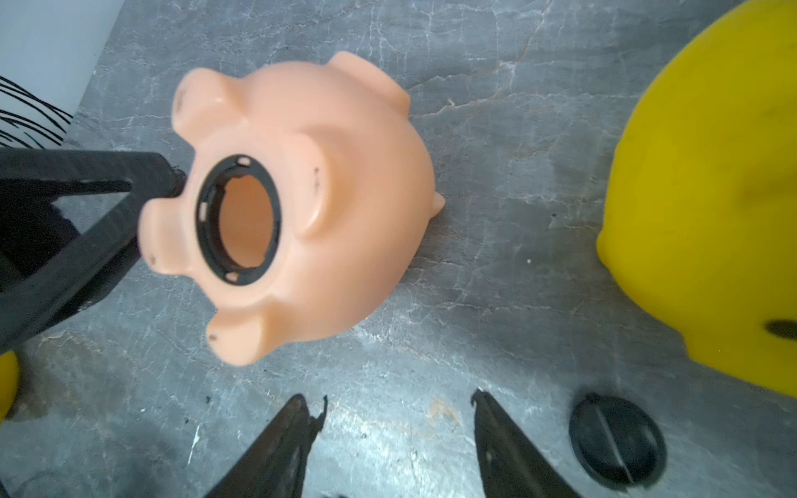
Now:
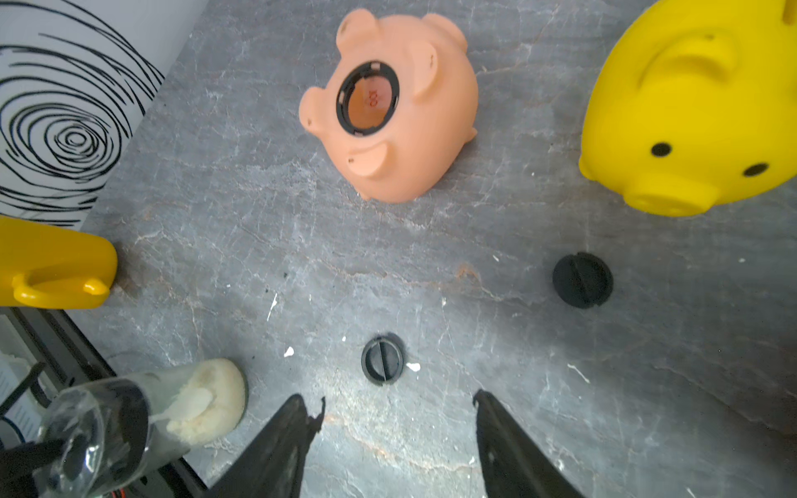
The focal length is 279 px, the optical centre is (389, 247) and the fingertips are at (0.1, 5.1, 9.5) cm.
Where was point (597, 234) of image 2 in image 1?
[632, 360]
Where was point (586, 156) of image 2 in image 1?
[613, 266]
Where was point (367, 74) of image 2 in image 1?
[237, 173]
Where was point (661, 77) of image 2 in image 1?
out of view
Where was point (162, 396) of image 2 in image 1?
out of view
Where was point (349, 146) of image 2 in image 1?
[218, 301]
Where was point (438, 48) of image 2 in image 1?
[333, 142]
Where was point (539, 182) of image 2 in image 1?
[538, 275]
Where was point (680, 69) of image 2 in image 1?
out of view
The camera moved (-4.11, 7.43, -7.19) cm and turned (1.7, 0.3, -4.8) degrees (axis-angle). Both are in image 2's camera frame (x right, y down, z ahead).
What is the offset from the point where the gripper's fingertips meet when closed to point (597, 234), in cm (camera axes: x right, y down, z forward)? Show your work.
Match in image 1: (632, 360)
Lens distortion: small
Without the rotation = (632, 360) rotated by (-1.7, -0.3, 4.8) degrees = (622, 389)
Shift in y = 389 - 234 = 155 px
Pixels from centre = 389 - 247 = 142 px
Depth = (focal length · move down - pixels from centre · move ahead) / shift = (279 · 7.43 - 142 · (-7.19)) / 155 = (2072.97 - (-1020.98)) / 155 = 3093.95 / 155 = 20.0 cm
Right of the camera = (x - centre x) · depth / focal length = (597 - 389) · 20.0 / 279 = 14.9 cm
Down from the camera = (y - centre y) · depth / focal length = (234 - 247) · 20.0 / 279 = -0.9 cm
From the fingertips = (right, down, depth) - fingertips = (14.9, -0.9, 20.0) - (0.1, 5.1, 9.5) = (14.8, -6.0, 10.5) cm
Between the fingers? no
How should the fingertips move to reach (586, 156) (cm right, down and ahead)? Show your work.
Match in image 1: (613, 266)
Lens distortion: small
Without the rotation = (613, 266) rotated by (-1.7, -0.3, 4.8) degrees = (609, 293)
Shift in y = 293 - 156 = 137 px
Pixels from centre = 293 - 247 = 46 px
Depth = (focal length · move down - pixels from centre · move ahead) / shift = (279 · 7.43 - 46 · (-7.19)) / 137 = (2072.97 - (-330.74)) / 137 = 2403.71 / 137 = 17.5 cm
Right of the camera ≈ 12.4 cm
Down from the camera ≈ -5.4 cm
From the fingertips = (right, down, depth) - fingertips = (12.4, -5.4, 17.5) - (0.1, 5.1, 9.5) = (12.3, -10.5, 8.0) cm
Between the fingers? no
